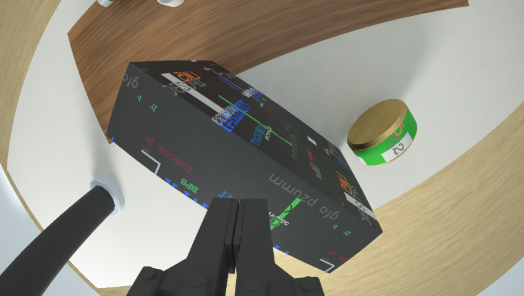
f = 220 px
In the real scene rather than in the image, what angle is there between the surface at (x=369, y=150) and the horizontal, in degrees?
41
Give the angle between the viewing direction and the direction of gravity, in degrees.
22
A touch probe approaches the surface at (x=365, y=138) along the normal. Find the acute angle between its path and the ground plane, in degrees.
0
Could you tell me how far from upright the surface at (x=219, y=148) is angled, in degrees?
90
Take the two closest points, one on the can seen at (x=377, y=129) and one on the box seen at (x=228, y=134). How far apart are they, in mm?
14
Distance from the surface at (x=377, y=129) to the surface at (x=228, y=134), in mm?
166
